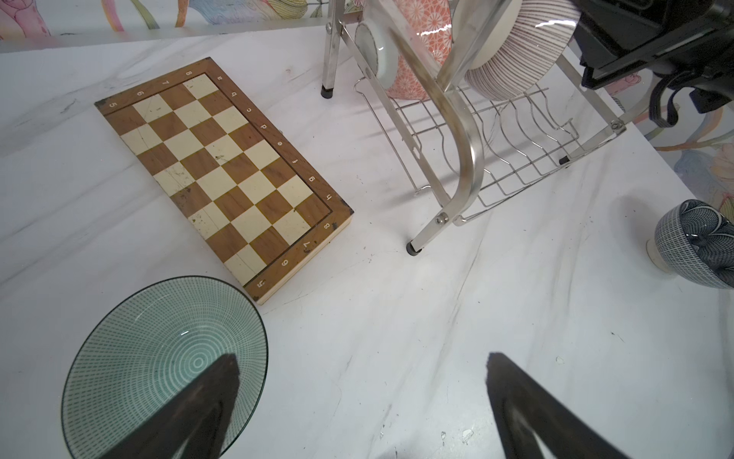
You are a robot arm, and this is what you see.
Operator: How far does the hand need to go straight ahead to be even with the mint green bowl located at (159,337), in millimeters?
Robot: Roughly 80mm ahead of the tips.
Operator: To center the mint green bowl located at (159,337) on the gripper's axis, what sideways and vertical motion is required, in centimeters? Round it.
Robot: The gripper should go 15cm left and 7cm down.
